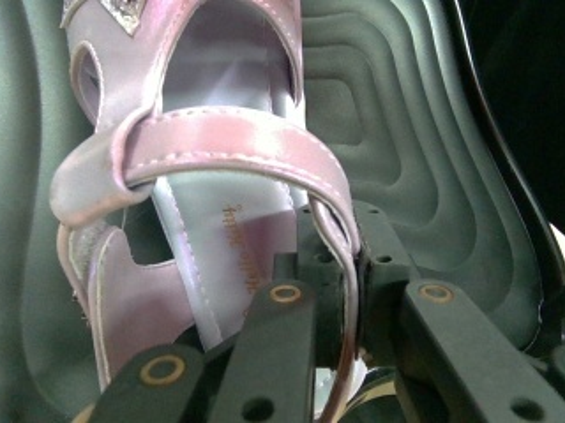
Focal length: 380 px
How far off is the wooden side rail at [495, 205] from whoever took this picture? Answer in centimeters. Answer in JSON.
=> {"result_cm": null}
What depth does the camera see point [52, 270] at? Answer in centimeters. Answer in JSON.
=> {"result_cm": 12.9}
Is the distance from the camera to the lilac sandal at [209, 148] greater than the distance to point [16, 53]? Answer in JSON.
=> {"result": false}
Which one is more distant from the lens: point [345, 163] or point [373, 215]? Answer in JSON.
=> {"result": "point [345, 163]"}
